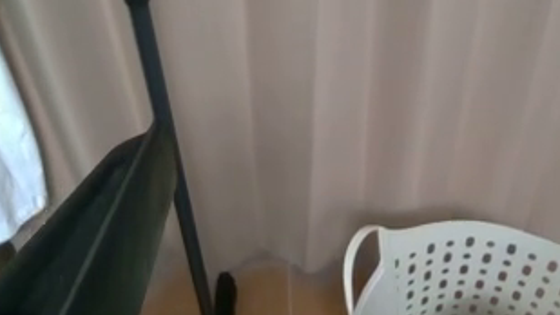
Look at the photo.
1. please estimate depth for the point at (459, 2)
0.830m.
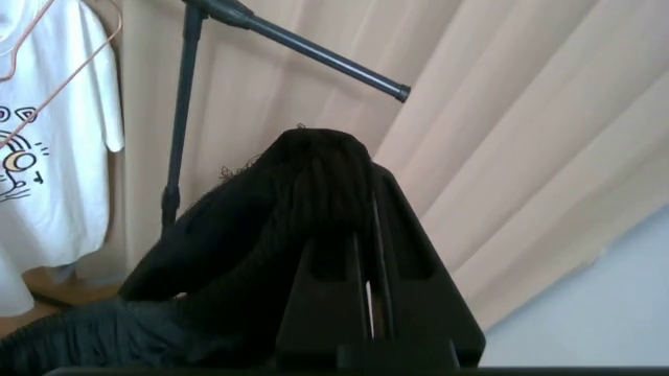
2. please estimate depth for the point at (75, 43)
0.635m.
